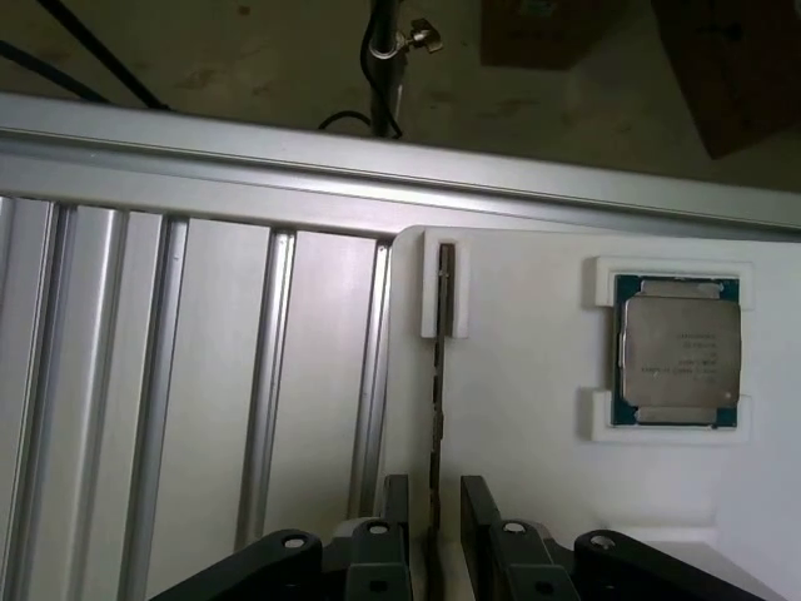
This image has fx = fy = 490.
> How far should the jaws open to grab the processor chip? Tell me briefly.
That'd be about 0.044 meters.
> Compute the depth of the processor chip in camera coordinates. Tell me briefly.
0.169 meters.
